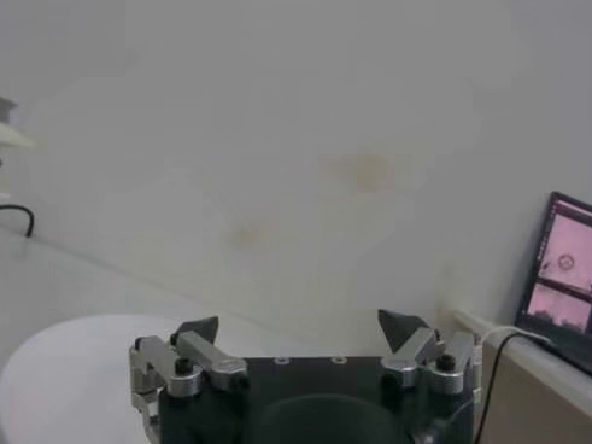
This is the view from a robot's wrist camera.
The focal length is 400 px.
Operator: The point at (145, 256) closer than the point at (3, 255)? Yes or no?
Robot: No
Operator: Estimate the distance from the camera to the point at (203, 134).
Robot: Approx. 68.6 cm
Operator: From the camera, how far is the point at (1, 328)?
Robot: Approx. 40.1 cm
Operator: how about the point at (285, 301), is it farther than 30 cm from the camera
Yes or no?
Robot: Yes
